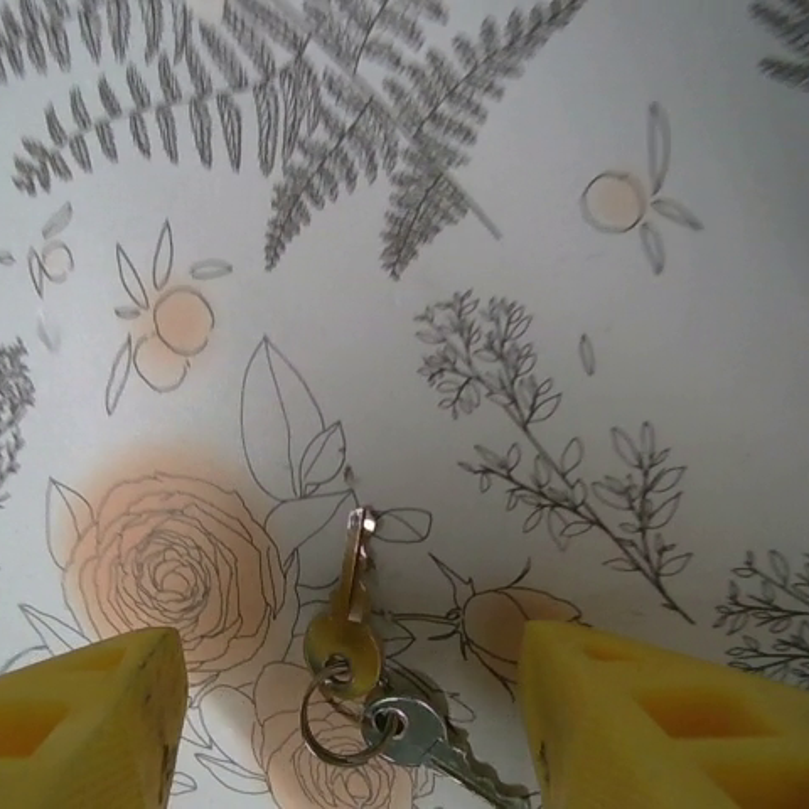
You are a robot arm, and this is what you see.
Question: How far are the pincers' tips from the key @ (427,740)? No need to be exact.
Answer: 1 in away.

